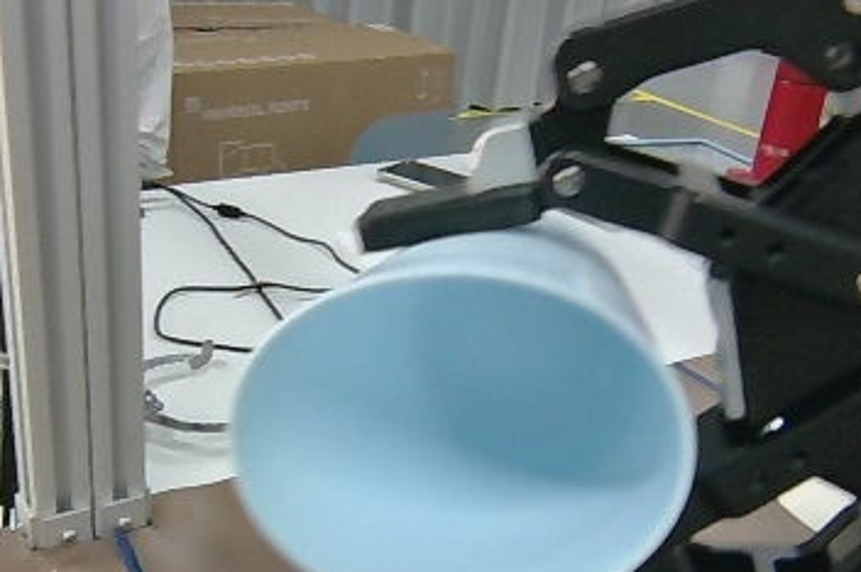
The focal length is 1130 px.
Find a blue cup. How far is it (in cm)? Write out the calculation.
Location: (463, 431)
Edge pixels: (267, 537), (654, 343)
Apparent span = √((654 − 267)² + (537 − 343)²) = 433 px
True span ≈ 8.1 cm
Depth = focal length × true span / apparent span = 1130 × 8.1 / 433 = 21.1 cm
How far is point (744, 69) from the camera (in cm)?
27.2
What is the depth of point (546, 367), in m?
0.23
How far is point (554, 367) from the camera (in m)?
0.23
